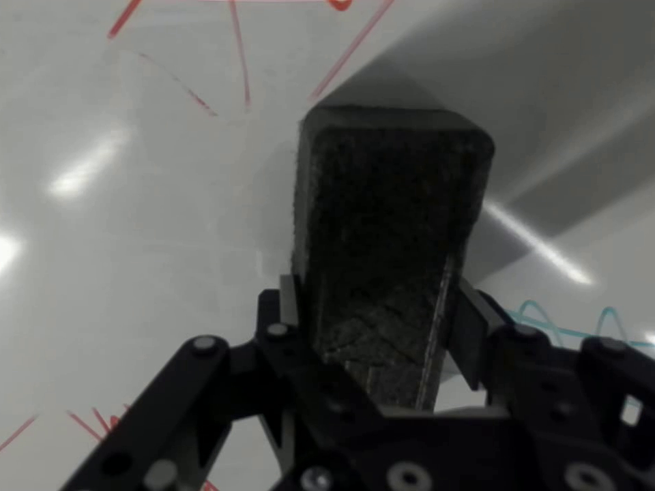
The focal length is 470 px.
> Who's farther from the camera here, point [392, 335] or point [573, 278]?
1. point [573, 278] 2. point [392, 335]
1. point [573, 278]
> Tell me how far into the scene point [644, 271] sits, measured from the camera.
1. 9.0 cm 2. 17.5 cm
2. 17.5 cm
> what depth is point [284, 44] at
1. 13.4 cm 2. 27.2 cm
1. 13.4 cm
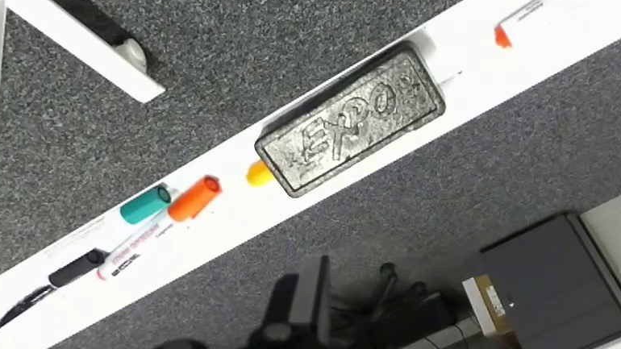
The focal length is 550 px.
> Who's farther from the camera here, point [502, 15] or point [541, 259]?
1. point [502, 15] 2. point [541, 259]
2. point [541, 259]
> Tell me how far into the scene point [536, 305] sits, measured from the camera.
1. 232.6 cm 2. 157.7 cm
1. 232.6 cm
> what depth is point [272, 263] at
1. 402.0 cm 2. 118.4 cm 3. 218.2 cm
3. 218.2 cm
